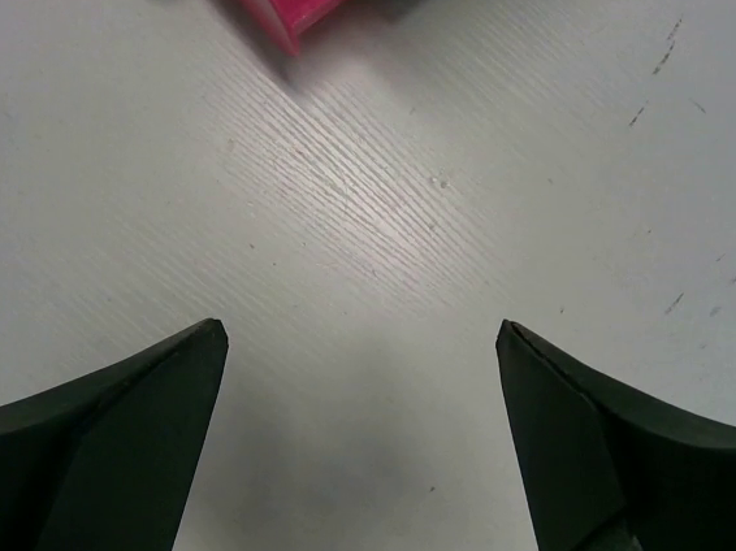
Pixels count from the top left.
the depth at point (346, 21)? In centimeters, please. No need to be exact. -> About 26 centimeters
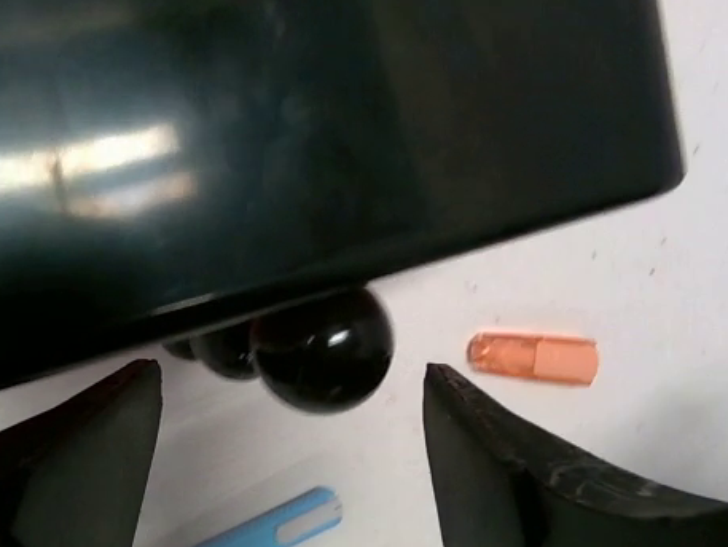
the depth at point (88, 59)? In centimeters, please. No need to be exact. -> About 8 centimeters
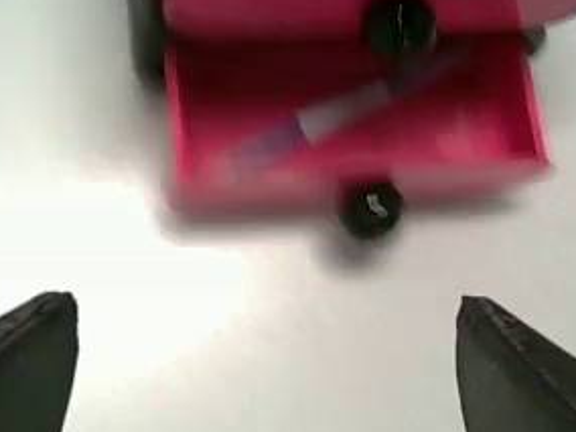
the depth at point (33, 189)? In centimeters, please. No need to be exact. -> About 35 centimeters
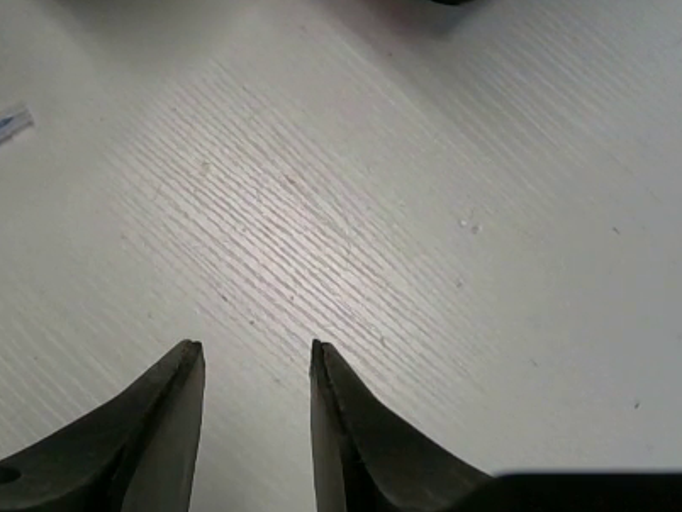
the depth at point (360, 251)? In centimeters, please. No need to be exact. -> About 26 centimeters
